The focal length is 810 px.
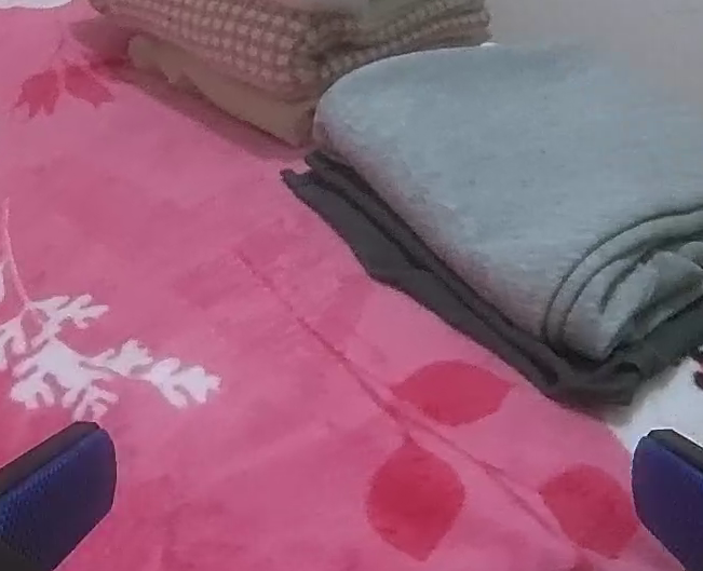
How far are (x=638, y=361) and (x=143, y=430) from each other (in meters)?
0.218

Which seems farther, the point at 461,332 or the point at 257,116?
the point at 257,116

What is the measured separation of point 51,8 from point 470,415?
0.649 metres

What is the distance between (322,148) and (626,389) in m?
0.243

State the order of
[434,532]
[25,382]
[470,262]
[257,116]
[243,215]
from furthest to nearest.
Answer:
[257,116] → [243,215] → [470,262] → [25,382] → [434,532]

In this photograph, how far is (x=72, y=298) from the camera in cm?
39.2

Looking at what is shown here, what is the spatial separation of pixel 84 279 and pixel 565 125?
0.293 m

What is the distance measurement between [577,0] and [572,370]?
4.222 ft

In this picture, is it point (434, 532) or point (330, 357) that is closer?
point (434, 532)

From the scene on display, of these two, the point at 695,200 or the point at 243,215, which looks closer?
the point at 695,200

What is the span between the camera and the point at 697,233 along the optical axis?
40.8 centimetres

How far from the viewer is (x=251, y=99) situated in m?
0.570

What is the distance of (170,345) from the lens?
0.368m

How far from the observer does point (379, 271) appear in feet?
1.403

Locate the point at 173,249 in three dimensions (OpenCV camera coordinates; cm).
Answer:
(-9.7, -1.9, 43.6)

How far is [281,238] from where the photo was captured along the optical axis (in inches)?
17.94

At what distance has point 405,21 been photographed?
23.29 inches

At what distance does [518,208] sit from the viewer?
0.399 m

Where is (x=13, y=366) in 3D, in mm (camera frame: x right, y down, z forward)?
(-153, 38, 344)

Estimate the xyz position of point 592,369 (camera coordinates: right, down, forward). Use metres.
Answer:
(0.107, 0.038, 0.351)

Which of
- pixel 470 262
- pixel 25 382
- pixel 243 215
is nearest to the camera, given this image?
pixel 25 382

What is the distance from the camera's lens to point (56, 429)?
31.6 centimetres

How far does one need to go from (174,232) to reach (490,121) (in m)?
0.196
